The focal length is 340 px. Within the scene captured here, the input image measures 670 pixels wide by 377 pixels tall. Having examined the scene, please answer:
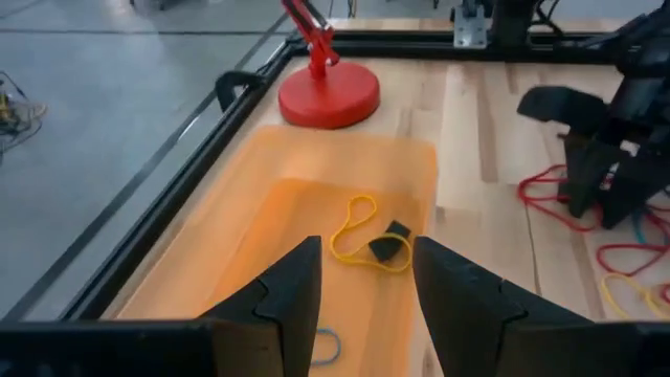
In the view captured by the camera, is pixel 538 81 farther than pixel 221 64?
No

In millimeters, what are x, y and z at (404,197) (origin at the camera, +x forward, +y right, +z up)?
(355, 69, -6)

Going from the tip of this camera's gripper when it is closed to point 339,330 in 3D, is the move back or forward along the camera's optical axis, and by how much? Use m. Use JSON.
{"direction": "forward", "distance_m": 0.155}

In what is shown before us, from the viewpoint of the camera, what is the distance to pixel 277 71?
558mm

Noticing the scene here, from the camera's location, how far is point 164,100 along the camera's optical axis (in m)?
2.30

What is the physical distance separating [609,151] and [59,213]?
2.10m

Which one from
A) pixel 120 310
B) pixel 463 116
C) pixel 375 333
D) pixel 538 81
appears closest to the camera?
pixel 375 333

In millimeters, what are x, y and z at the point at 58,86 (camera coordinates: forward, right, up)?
(2582, -2156, 811)

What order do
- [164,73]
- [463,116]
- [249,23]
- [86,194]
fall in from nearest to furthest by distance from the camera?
1. [463,116]
2. [86,194]
3. [164,73]
4. [249,23]

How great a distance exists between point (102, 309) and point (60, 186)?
77.05 inches

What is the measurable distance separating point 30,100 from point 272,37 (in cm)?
186.6

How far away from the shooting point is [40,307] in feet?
4.25

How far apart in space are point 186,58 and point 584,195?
119.12 inches

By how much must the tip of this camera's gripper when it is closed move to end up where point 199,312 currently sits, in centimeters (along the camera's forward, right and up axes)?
(17.4, -12.6, -8.2)

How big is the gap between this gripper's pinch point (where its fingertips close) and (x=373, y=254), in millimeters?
203

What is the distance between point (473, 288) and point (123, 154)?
7.381ft

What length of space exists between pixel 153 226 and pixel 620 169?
1.467ft

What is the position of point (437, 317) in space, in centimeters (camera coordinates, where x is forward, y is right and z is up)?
(8.7, 2.5, -3.2)

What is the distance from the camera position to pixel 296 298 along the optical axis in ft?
0.23

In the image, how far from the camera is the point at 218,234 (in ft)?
1.07

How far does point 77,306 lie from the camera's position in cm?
28.4

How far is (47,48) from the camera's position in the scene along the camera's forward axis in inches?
122.64

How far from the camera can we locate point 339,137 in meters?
0.34

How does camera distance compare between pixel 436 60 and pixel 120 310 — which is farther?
pixel 436 60

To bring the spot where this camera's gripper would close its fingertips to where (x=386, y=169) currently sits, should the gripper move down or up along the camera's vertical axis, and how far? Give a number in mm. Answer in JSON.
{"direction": "up", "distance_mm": 42}

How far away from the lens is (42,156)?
1982mm
